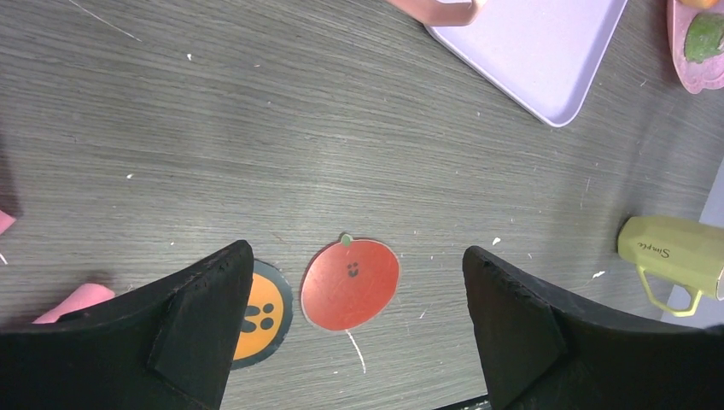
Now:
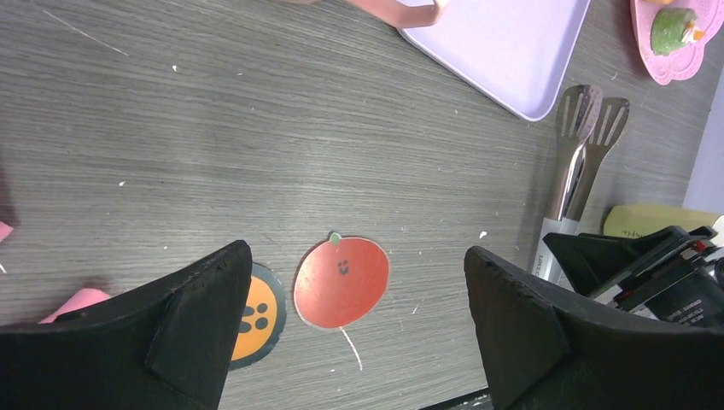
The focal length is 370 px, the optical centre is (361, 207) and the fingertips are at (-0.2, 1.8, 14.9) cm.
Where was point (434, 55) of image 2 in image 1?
[461, 53]
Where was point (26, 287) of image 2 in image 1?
[27, 279]
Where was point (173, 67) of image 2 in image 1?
[188, 56]
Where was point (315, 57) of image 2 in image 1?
[336, 51]
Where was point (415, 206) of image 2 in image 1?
[430, 209]
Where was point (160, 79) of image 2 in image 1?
[174, 67]
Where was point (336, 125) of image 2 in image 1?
[354, 123]
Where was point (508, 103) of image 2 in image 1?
[532, 107]
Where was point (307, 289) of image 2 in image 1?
[315, 290]
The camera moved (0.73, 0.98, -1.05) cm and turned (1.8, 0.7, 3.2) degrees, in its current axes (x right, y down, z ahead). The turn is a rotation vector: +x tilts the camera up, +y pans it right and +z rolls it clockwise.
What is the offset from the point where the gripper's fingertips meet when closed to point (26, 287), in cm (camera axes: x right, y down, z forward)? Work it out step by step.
Match in image 1: (27, 279)
Lens distortion: small
Without the rotation = (27, 279) rotated by (-1.8, -0.7, -3.2) degrees = (21, 311)
Disparity in y = 311 − 287 = 24 px
Pixels from centre = 311 − 207 = 104 px
Depth = (focal length × move down − pixels from centre × move ahead) ÷ disparity = (370 × 0.98 − 104 × (-1.05)) ÷ 24 = (362.6 − (-109.2)) ÷ 24 = 471.8 ÷ 24 = 19.7 cm
Right of the camera ≈ -18.1 cm
Down from the camera ≈ 4.3 cm
Offset = (right, down, depth) − fingertips = (-18.1, 4.3, 19.7) − (-0.2, 1.8, 14.9) = (-17.9, 2.5, 4.8) cm
If I closed now, would that point be between the fingertips? no
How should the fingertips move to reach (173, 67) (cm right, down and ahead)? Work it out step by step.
Match in image 1: (188, 56)
Lens distortion: small
Without the rotation = (188, 56) rotated by (-1.8, -0.7, -3.2) degrees = (177, 78)
Disparity in y = 78 − 67 = 11 px
Pixels from centre = 78 − 207 = -129 px
Depth = (focal length × move down − pixels from centre × move ahead) ÷ disparity = (370 × 0.98 − (-129) × (-1.05)) ÷ 11 = (362.6 − 135.45) ÷ 11 = 227.15 ÷ 11 = 20.7 cm
Right of the camera = (x − centre x) × depth ÷ focal length = (173 − 361) × 20.7 ÷ 370 = -10.5 cm
Down from the camera = (y − centre y) × depth ÷ focal length = (67 − 207) × 20.7 ÷ 370 = -7.8 cm
Offset = (right, down, depth) − fingertips = (-10.5, -7.8, 20.7) − (-0.2, 1.8, 14.9) = (-10.3, -9.6, 5.8) cm
If I closed now, would that point be between the fingertips? no
